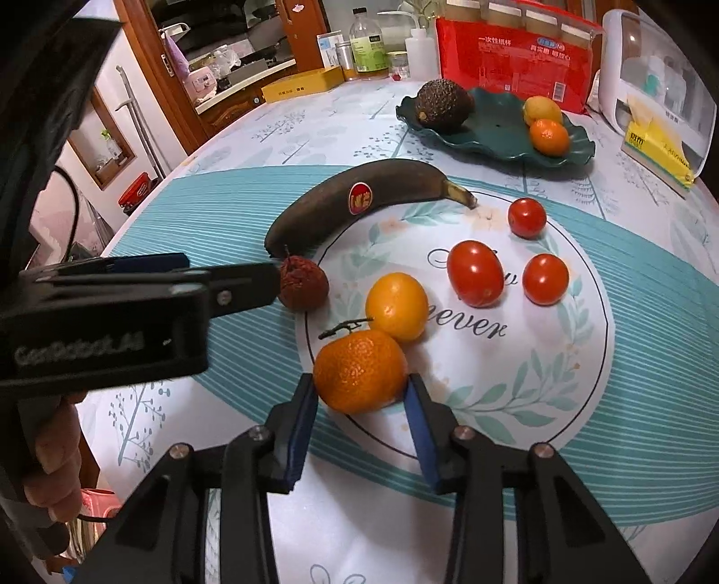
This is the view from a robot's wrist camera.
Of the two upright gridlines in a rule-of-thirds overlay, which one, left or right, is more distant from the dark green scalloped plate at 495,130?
Left.
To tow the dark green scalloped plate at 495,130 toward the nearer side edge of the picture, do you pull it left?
No.
